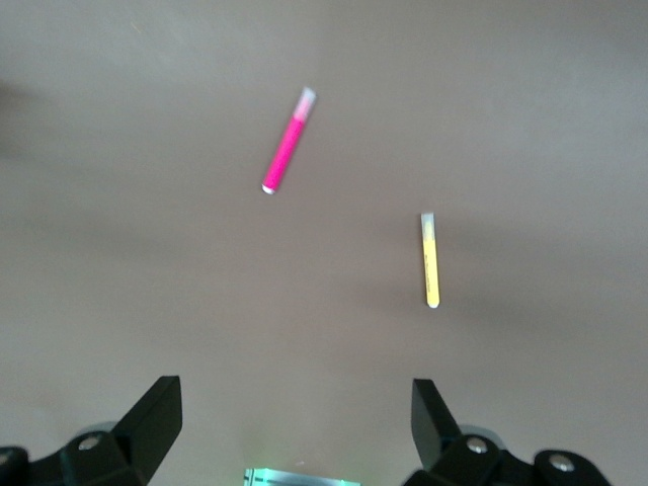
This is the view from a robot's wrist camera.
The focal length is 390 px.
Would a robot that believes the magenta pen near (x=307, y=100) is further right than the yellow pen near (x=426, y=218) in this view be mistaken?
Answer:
yes
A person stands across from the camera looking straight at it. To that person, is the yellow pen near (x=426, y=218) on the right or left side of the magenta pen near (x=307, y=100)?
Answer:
left
